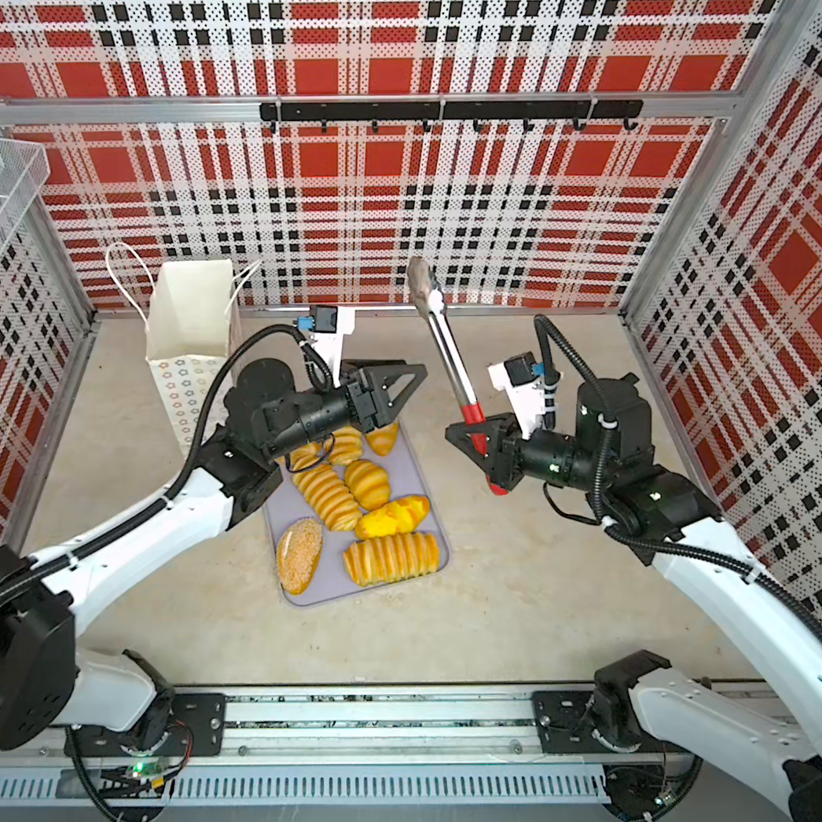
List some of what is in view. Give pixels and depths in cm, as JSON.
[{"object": "aluminium base rail", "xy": [535, 750], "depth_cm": 74.7}]
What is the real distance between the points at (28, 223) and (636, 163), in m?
1.093
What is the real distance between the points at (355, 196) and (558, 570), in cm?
72.8
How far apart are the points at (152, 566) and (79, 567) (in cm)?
6.9
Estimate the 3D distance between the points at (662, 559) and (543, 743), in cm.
36.7
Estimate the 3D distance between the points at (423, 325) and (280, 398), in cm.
23.1
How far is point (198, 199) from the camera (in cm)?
107.5
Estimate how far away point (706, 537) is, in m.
0.510
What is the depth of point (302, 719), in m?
0.763
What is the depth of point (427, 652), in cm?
81.4
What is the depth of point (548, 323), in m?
0.544
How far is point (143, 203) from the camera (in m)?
1.072
